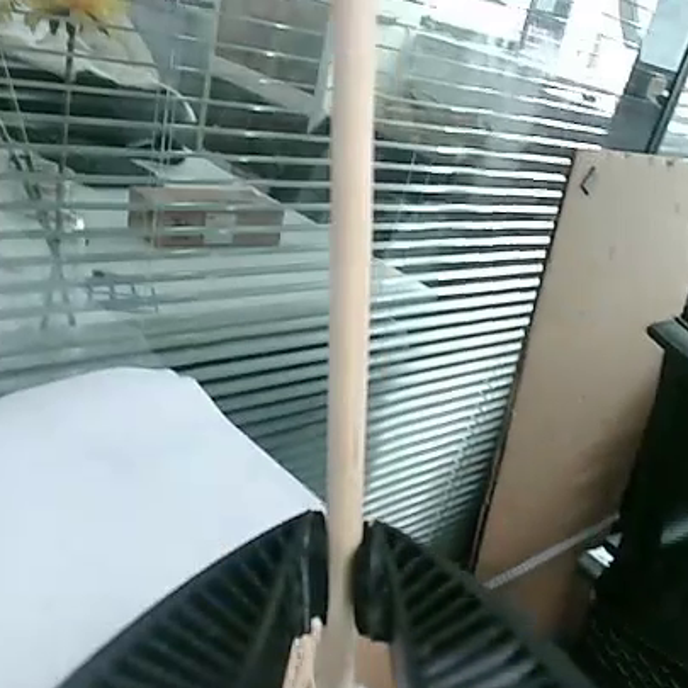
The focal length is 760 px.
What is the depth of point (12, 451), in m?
0.580
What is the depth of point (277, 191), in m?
0.777
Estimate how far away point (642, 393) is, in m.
1.362
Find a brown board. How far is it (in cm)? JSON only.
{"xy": [637, 213], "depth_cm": 113.4}
